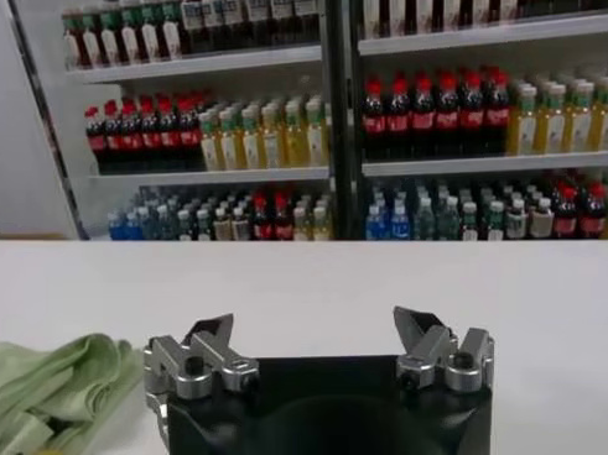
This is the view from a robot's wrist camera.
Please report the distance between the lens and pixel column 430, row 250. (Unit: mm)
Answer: 581 mm
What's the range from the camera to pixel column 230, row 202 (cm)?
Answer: 154.4 cm
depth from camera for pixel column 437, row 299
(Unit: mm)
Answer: 471 mm
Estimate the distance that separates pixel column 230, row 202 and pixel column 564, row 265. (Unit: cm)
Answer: 120.3 cm
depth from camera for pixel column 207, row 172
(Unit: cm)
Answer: 138.4 cm
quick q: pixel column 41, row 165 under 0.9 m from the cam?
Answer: no
